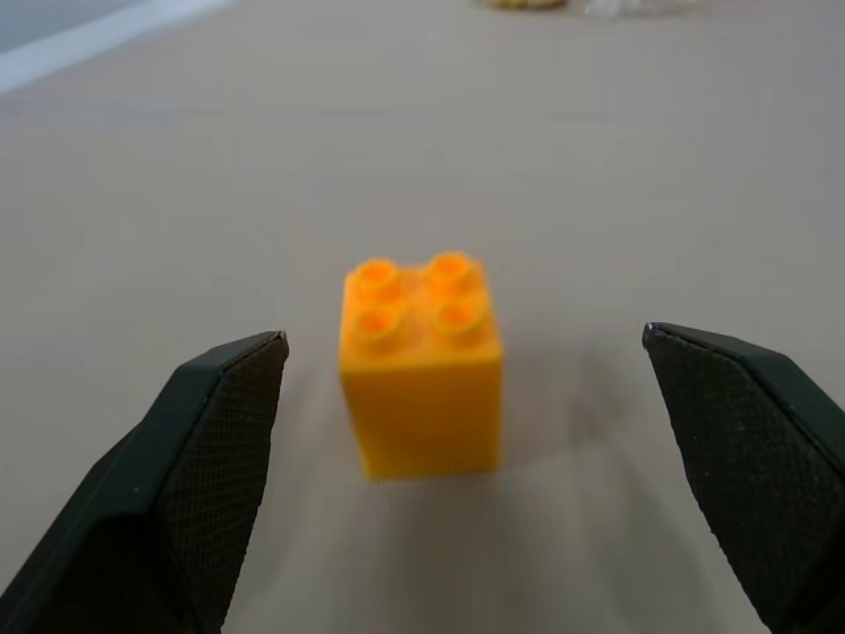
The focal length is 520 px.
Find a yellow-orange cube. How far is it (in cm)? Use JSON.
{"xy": [420, 344], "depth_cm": 10.0}
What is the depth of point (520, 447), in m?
0.12
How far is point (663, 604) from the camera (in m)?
0.09
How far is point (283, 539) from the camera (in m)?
0.11
